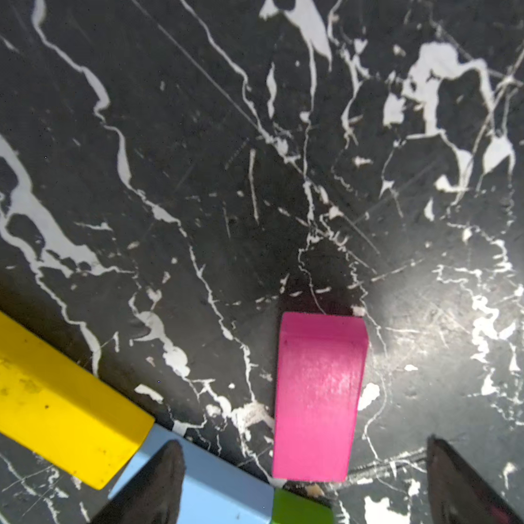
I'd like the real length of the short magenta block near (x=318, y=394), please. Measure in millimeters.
61 millimeters.

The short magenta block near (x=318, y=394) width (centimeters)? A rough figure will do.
3 centimeters.

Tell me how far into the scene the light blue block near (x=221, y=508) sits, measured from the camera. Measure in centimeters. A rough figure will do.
13 centimeters.

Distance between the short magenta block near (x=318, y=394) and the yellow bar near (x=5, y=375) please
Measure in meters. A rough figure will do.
0.11 meters.

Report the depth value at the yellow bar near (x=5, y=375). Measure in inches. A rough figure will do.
4 inches.

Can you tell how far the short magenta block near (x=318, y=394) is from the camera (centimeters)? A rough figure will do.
10 centimeters.

